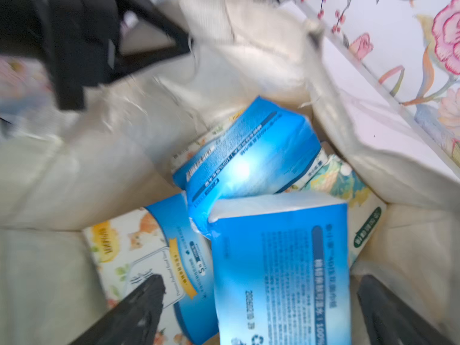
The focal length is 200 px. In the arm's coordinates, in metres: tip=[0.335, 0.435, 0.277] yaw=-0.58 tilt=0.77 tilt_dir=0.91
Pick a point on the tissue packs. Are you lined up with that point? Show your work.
Tissue packs: pixel (278, 265)
Where the gripper would land, going straight down: (257, 276)
Offset right in the picture ≈ 0.014 m
Offset up in the picture ≈ 0.007 m
Picture right, in the arm's axes = (cos(yaw), sin(yaw)) = (cos(-0.58), sin(-0.58)) = (0.836, -0.548)
Picture up, in the arm's axes = (-sin(yaw), cos(yaw)) = (0.548, 0.836)
Move = offset right × picture right + offset up × picture up = 0.014 × (0.836, -0.548) + 0.007 × (0.548, 0.836) = (0.016, -0.002) m
New position = tip + move = (0.335, 0.435) + (0.016, -0.002) = (0.351, 0.433) m
Length of the move = √(0.016² + (-0.002)²) = 0.016 m
Lined up (within 0.02 m)? 0.016 < 0.02, so yes
